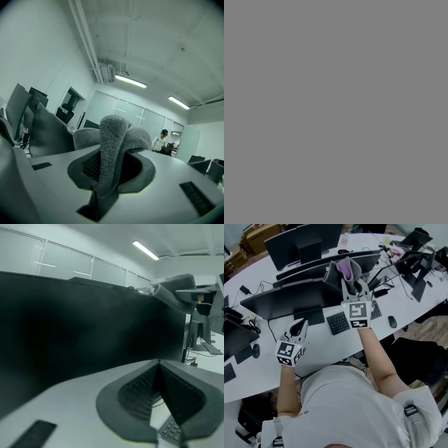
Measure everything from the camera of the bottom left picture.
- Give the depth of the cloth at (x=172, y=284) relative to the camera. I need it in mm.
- 223 millimetres
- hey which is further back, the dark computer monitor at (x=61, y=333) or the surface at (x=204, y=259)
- the surface at (x=204, y=259)
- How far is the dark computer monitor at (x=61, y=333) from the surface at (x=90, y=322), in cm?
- 4.7 centimetres
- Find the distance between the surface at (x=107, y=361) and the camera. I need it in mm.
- 219 millimetres
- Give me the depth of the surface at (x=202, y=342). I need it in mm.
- 1082 millimetres
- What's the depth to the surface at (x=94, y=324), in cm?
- 19.0 centimetres
